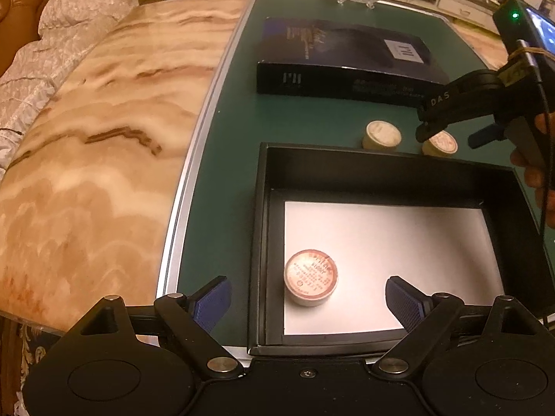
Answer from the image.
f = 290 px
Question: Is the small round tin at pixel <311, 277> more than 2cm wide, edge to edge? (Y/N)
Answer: Y

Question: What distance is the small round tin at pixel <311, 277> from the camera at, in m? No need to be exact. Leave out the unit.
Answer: 0.21

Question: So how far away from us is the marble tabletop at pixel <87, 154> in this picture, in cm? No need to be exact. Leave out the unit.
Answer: 29

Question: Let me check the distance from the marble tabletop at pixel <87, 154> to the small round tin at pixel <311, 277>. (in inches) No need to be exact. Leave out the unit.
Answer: 13

